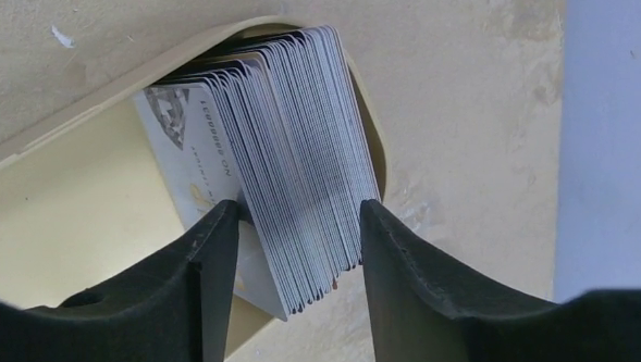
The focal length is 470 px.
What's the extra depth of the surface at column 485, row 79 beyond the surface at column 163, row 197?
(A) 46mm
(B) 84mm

(B)

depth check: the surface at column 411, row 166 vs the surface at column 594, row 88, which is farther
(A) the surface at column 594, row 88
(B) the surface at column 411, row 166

(A)

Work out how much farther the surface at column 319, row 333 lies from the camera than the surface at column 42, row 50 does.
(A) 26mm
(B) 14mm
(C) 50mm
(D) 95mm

(D)

